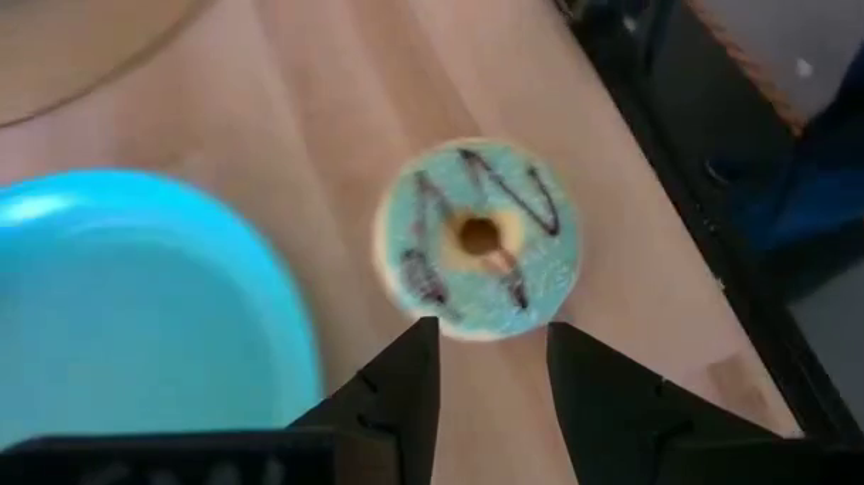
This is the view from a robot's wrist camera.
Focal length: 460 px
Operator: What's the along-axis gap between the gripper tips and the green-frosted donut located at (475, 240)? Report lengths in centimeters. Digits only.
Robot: 9
